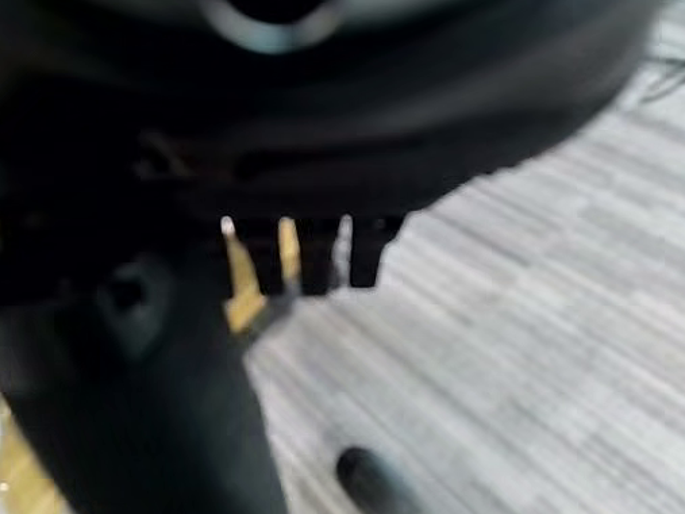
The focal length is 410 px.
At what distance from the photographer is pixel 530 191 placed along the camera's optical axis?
0.634 meters

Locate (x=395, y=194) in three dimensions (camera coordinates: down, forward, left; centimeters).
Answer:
(-1.0, 7.0, -0.9)

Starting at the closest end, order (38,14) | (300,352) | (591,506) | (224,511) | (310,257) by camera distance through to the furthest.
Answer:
(38,14) → (224,511) → (310,257) → (591,506) → (300,352)

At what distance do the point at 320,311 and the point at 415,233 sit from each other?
0.623ft

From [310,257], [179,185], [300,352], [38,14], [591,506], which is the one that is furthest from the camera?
[300,352]

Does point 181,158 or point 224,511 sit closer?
point 181,158

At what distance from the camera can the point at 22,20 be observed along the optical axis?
0.041 m

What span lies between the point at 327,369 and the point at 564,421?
0.978 ft

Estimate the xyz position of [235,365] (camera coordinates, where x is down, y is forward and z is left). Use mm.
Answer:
(24, 87, 24)

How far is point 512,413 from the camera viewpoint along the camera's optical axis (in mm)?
500

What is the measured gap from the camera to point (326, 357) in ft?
1.904

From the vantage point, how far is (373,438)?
20.26 inches

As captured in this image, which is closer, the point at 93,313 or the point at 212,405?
the point at 93,313

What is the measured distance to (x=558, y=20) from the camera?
0.048 meters

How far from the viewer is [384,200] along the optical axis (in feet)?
0.234

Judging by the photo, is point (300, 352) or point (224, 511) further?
point (300, 352)

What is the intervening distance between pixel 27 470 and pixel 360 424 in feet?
1.411

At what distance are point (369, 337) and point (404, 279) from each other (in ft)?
0.337

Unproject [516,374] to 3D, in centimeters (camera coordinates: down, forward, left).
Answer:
(14.9, 52.0, -22.1)

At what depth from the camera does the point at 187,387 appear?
7.3cm

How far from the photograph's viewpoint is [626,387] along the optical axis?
49.4cm

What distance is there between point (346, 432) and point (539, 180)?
1.513 ft
